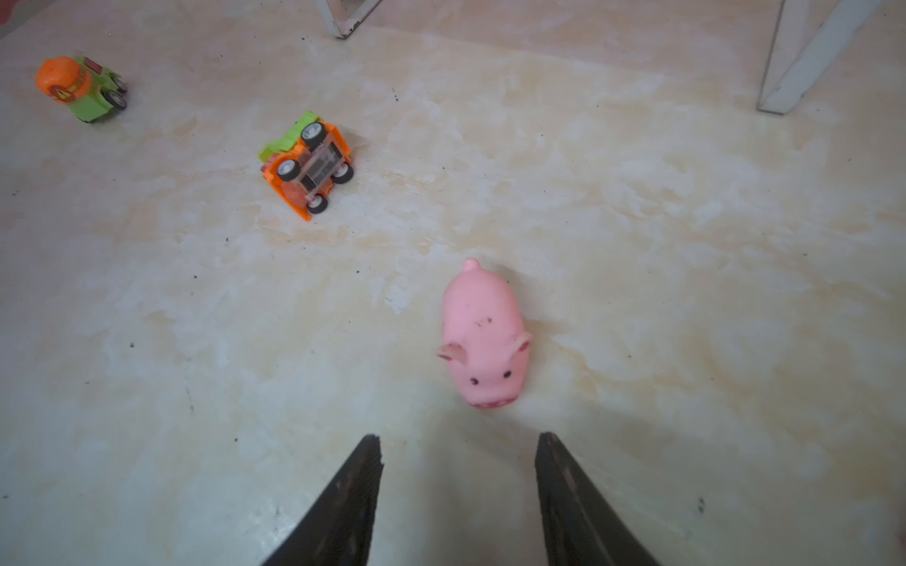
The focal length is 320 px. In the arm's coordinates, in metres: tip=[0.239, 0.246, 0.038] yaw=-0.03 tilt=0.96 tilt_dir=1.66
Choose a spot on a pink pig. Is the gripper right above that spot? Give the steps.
Pink pig: at (485, 337)
Going straight down, the gripper lands at: (466, 449)
Offset right in the picture: about 0.011 m
Offset up in the picture: about 0.031 m
Picture right, in the arm's axes = (cos(yaw), sin(yaw)) = (cos(-0.03), sin(-0.03)) = (1.000, -0.030)
Picture up, in the arm's axes = (-sin(yaw), cos(yaw)) = (0.030, 1.000)
Move = offset right * picture right + offset up * picture up = 0.011 * (1.000, -0.030) + 0.031 * (0.030, 1.000) = (0.012, 0.031) m
Target = tip + move = (0.239, 0.246) + (0.012, 0.031) = (0.251, 0.277) m
Distance to move = sqrt(0.012^2 + 0.031^2) = 0.033 m
Lined up (within 0.02 m)? 0.033 >= 0.02, so no
